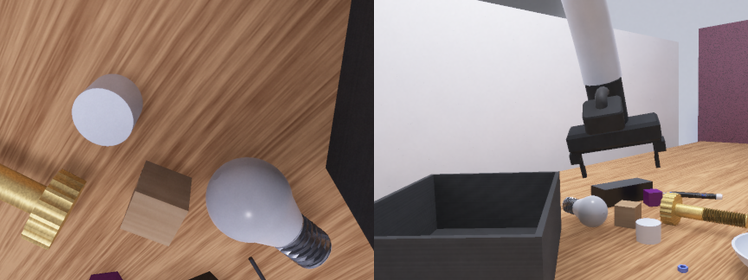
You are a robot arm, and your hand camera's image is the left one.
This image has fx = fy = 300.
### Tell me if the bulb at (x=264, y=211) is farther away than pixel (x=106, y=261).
no

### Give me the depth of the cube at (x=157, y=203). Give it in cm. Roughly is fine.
17 cm

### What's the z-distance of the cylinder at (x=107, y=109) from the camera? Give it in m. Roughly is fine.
0.15 m

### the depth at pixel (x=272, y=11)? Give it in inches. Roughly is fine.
6 in

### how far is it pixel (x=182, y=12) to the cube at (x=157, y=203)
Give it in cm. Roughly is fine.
10 cm

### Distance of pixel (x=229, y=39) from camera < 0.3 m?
yes

